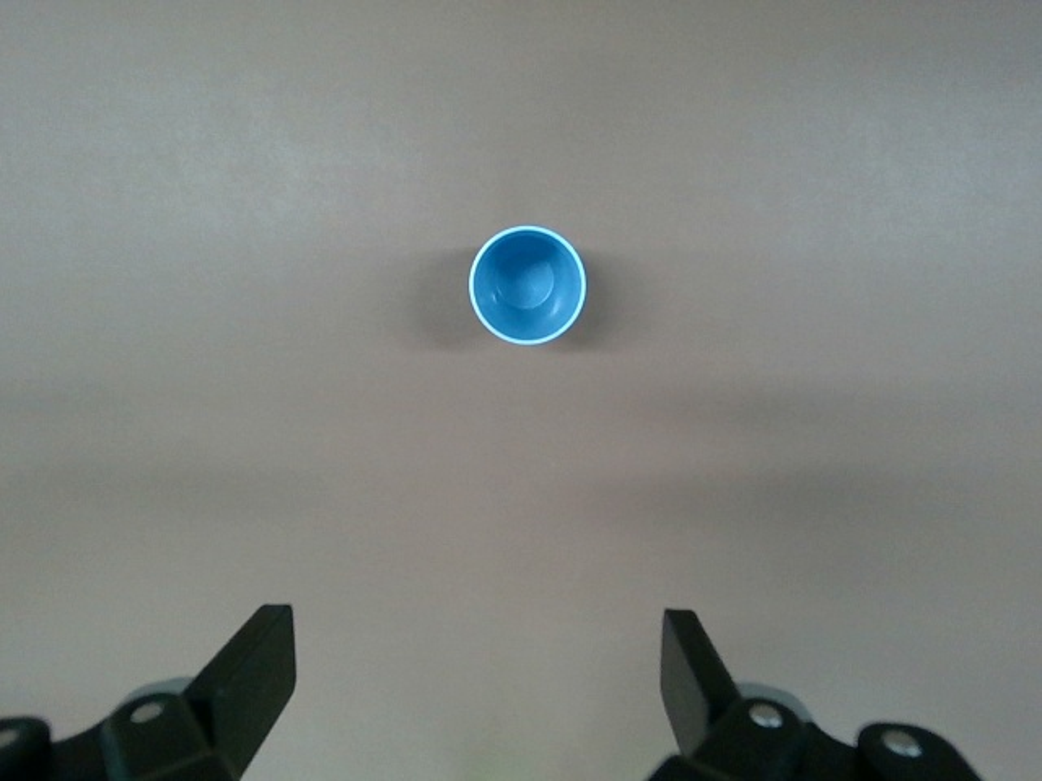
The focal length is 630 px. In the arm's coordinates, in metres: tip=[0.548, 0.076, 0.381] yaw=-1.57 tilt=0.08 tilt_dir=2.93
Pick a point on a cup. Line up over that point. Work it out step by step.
Cup: pixel (526, 272)
Spot straight below the gripper: (514, 378)
Offset right in the picture: about 0.010 m
Offset up in the picture: about 0.089 m
Picture right, in the arm's axes = (cos(yaw), sin(yaw)) = (cos(-1.57), sin(-1.57)) = (0.001, -1.000)
Picture up, in the arm's axes = (-sin(yaw), cos(yaw)) = (1.000, 0.001)
Move = offset right * picture right + offset up * picture up = 0.010 * (0.001, -1.000) + 0.089 * (1.000, 0.001) = (0.089, -0.010) m
Target = tip + move = (0.548, 0.076) + (0.089, -0.010) = (0.637, 0.066) m
Distance to move = sqrt(0.089^2 + (-0.010)^2) = 0.090 m
Lined up to begin with (within 0.02 m)? 0.090 >= 0.02, so no
